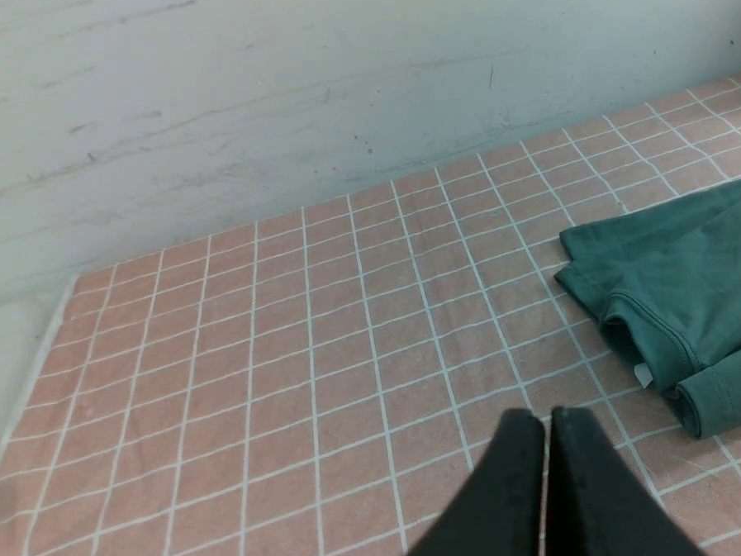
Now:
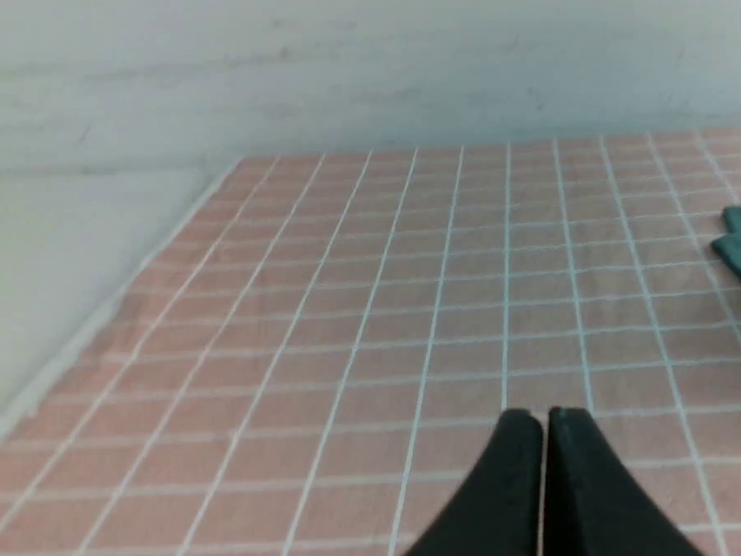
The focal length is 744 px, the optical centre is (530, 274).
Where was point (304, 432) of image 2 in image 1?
out of view
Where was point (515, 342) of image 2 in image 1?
[396, 435]
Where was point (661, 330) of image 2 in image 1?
[525, 385]
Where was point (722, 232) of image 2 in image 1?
[562, 260]
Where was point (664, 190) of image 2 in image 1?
[503, 222]
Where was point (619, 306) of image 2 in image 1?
[484, 368]
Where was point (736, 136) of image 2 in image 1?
[559, 142]
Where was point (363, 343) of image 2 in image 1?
[252, 477]
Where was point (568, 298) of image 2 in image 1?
[437, 371]
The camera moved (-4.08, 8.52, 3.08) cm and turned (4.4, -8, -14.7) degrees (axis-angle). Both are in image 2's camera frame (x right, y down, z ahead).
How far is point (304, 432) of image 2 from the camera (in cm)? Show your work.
Match in image 1: out of view, so can't triangulate
Estimated depth ≈ 41.0 cm
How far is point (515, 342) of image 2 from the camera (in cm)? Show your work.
Match in image 1: (396, 435)
Lens distortion: small
Without the rotation = (396, 435) rotated by (-4.4, 8, 14.7) degrees = (455, 465)
Shift in y = 465 - 342 = 123 px
Pixels from centre = 465 - 274 = 191 px
Depth = (focal length · move down - pixels from centre · move ahead) / shift = (744 · 8.52 - 191 · 3.08) / 123 = (6338.88 - 588.28) / 123 = 5750.6 / 123 = 46.8 cm
